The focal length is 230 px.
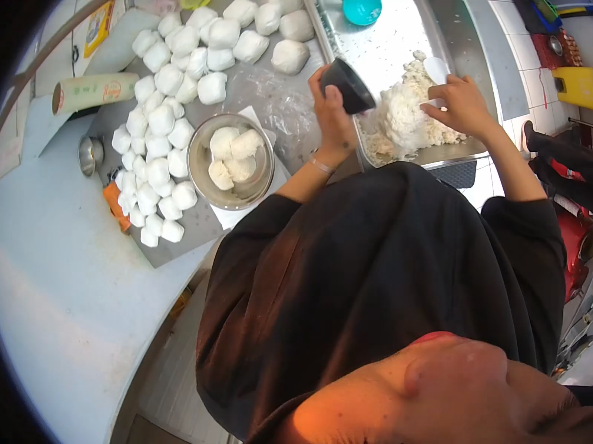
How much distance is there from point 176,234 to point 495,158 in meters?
0.862

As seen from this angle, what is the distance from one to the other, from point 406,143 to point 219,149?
418 mm

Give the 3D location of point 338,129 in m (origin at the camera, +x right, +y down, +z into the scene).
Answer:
(0.052, -0.123, 0.280)

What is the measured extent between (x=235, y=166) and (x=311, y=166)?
0.286m

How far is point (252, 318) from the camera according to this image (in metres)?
0.193

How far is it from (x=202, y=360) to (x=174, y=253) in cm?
69.3

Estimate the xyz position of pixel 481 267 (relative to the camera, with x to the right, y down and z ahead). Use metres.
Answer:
(0.160, 0.042, 0.147)

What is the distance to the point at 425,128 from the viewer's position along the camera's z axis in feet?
1.398

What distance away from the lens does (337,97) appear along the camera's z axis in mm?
244

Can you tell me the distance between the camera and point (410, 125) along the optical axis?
1.039ft

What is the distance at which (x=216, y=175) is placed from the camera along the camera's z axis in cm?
53.8

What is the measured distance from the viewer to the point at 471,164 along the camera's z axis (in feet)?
2.393

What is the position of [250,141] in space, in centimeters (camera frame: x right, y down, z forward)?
(-10.7, -17.7, 47.5)

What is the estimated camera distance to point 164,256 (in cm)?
79.1

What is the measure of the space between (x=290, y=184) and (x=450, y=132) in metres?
0.384

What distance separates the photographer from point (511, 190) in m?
0.225

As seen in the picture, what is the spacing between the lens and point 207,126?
50.0cm
